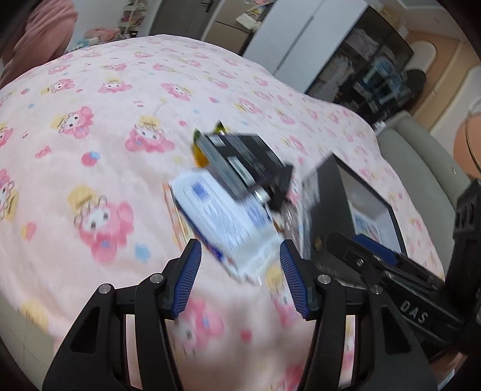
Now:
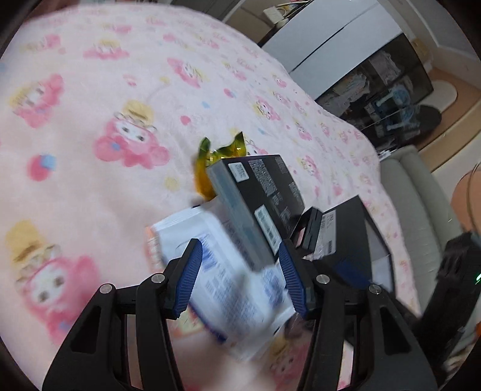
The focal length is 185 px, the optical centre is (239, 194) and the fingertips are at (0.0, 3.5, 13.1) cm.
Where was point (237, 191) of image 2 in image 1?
[216, 151]
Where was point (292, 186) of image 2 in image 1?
[269, 153]
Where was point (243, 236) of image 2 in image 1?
[226, 179]
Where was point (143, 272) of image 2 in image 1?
[163, 209]
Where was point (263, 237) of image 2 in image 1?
[239, 176]
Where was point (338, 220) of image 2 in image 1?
[319, 179]
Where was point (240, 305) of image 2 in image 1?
[229, 224]
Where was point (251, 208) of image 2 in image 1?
[226, 159]
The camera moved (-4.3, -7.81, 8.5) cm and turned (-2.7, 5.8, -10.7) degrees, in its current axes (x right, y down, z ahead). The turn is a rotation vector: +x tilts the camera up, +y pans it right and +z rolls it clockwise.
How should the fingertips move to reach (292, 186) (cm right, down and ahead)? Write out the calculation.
Same point in image 1: (269, 153)
Lens distortion: small
Without the rotation = (269, 153) rotated by (2.7, -5.8, 10.7) degrees = (258, 149)
Disparity in y = 149 - 186 = -37 px
Pixels from centre = 149 - 194 = -45 px
Depth = (focal length · move down - pixels from centre · move ahead) / disparity = (185 · (-7.81) - (-45) · 8.5) / (-37) = (-1444.85 - (-382.5)) / (-37) = -1062.35 / (-37) = 28.7 cm
Right of the camera ≈ 8.4 cm
Down from the camera ≈ -1.4 cm
From the fingertips = (right, down, depth) - fingertips = (8.4, -1.4, 28.7) - (0.0, 3.5, 13.1) = (8.4, -4.9, 15.6) cm
Between the fingers? no
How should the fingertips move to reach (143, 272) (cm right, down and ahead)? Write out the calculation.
Same point in image 1: (163, 209)
Lens distortion: too large to triangulate
Estimated depth ≈ 13.3 cm
Right of the camera ≈ -8.2 cm
Down from the camera ≈ 6.7 cm
From the fingertips = (right, down, depth) - fingertips = (-8.2, 6.7, 13.3) - (0.0, 3.5, 13.1) = (-8.2, 3.2, 0.2) cm
Between the fingers? no
